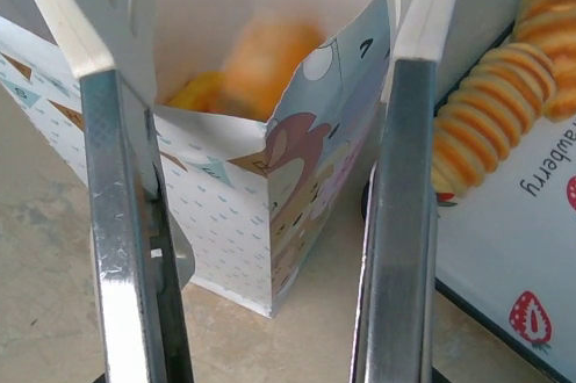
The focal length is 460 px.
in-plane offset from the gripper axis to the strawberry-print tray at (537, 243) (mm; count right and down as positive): (213, 118)
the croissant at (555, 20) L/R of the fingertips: right
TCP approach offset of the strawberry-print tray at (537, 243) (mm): 239
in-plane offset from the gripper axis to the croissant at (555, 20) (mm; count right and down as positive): (242, -38)
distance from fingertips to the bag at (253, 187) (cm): 5.5
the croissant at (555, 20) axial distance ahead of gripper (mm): 345
